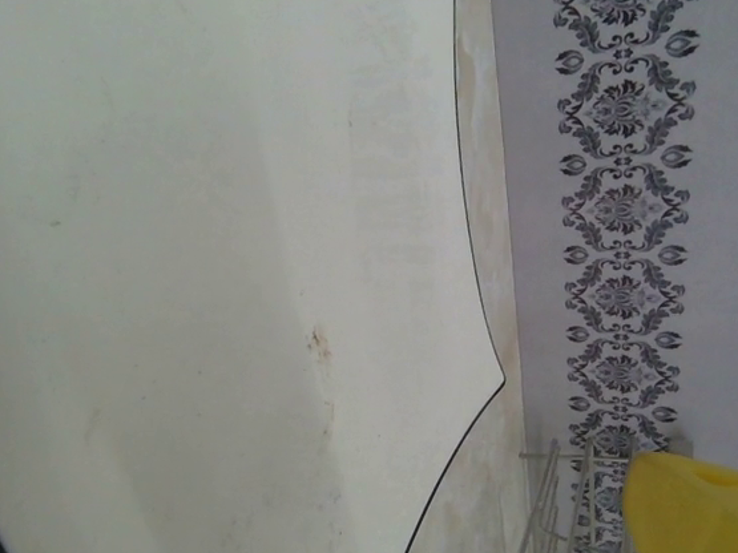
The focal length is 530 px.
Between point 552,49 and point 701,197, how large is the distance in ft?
0.393

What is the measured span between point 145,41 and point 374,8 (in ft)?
0.354

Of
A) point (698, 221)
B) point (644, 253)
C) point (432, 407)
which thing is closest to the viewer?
point (432, 407)

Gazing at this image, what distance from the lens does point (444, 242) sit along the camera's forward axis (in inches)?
10.30

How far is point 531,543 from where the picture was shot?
0.454 metres

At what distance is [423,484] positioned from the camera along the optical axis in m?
0.250

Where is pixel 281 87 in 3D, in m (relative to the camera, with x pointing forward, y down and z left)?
(0.151, -0.055, 0.025)

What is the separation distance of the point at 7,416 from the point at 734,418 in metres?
0.400

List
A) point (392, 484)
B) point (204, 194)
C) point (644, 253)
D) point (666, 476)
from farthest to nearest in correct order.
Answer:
point (644, 253) > point (392, 484) > point (204, 194) > point (666, 476)

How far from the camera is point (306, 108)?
0.531 feet

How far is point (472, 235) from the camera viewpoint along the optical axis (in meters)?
0.294

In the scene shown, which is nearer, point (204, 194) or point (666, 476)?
point (666, 476)

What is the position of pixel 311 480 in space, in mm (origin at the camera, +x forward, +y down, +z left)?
(171, 68, 19)

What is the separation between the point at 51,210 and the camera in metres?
0.097

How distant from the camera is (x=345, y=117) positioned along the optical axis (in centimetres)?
18.1

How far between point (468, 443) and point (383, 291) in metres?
0.142

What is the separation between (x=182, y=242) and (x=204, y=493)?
0.210ft

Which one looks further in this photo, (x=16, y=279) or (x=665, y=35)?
(x=665, y=35)

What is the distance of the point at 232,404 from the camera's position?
0.139 meters

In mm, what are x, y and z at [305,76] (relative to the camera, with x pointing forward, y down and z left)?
(161, -62, 20)

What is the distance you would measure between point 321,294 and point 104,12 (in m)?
0.098

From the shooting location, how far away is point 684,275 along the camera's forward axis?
322mm

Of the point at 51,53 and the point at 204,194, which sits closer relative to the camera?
the point at 51,53
